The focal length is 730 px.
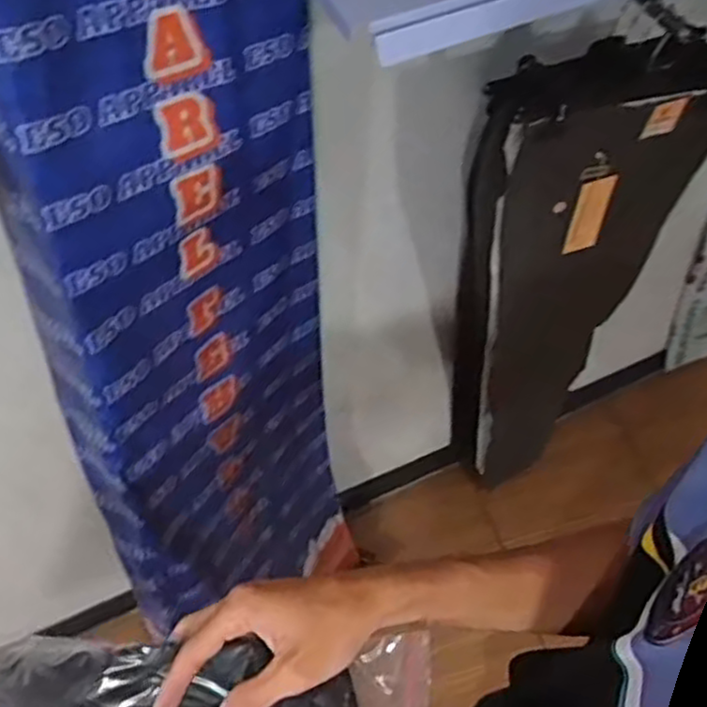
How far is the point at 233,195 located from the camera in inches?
32.52

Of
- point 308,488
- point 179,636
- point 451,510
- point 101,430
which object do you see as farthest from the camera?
point 451,510

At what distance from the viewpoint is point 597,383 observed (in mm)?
1809

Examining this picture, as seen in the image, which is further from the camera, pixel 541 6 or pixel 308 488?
pixel 308 488

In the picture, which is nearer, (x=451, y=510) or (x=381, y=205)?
(x=381, y=205)

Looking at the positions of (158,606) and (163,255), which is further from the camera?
(158,606)

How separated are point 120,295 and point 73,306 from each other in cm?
5.4

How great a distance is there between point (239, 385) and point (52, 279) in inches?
14.39

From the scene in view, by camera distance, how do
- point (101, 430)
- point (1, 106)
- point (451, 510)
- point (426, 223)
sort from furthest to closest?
point (451, 510) > point (426, 223) > point (101, 430) > point (1, 106)

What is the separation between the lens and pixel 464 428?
1.64m

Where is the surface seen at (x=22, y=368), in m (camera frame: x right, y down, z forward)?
(-0.522, 0.023, 1.151)

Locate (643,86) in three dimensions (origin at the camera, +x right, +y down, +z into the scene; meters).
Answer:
(0.348, -0.319, 0.875)

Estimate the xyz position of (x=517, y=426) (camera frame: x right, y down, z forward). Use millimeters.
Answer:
(359, 160, 1594)

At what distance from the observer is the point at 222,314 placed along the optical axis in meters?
0.92

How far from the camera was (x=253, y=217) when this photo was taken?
0.88 m

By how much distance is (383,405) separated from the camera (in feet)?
5.15

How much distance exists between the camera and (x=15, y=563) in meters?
1.30

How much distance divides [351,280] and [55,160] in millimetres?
746

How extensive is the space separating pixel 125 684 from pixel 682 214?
1441mm

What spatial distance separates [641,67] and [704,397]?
1.16 metres

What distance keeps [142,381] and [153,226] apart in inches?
7.71

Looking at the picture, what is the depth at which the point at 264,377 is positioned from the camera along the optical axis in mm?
1090

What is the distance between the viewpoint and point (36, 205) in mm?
652
